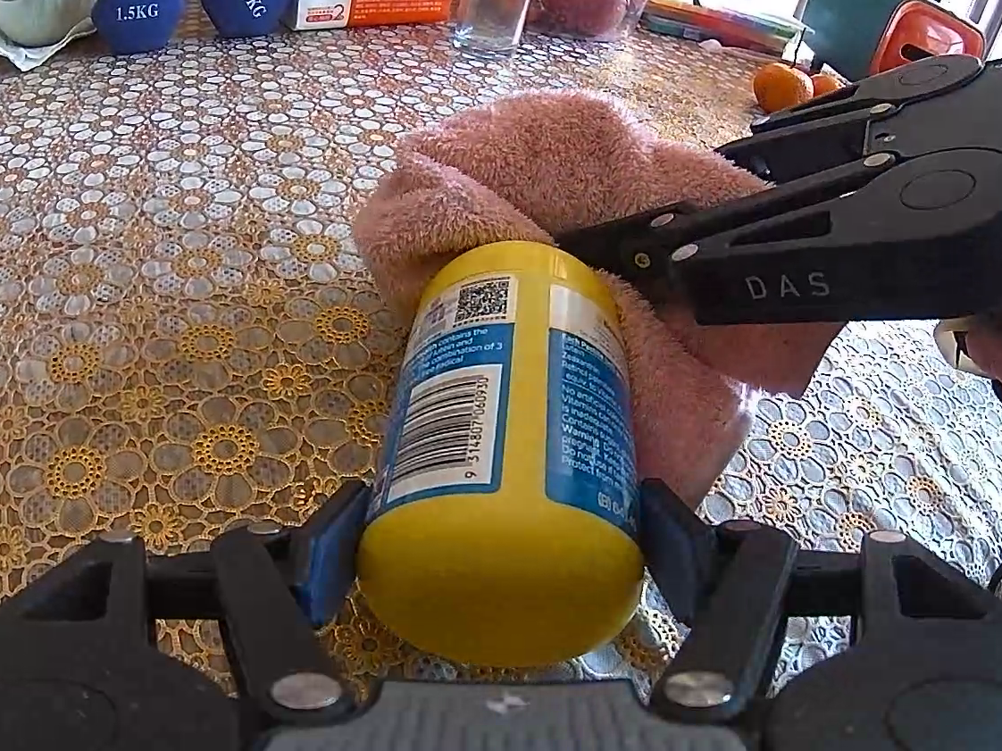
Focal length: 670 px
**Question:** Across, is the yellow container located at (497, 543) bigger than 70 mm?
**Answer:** No.

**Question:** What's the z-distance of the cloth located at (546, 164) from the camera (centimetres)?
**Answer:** 19.7 cm.

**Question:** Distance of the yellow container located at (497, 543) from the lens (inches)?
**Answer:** 4.5 in.

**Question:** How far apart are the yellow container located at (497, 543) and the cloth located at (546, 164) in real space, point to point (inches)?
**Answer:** 4.8 in.

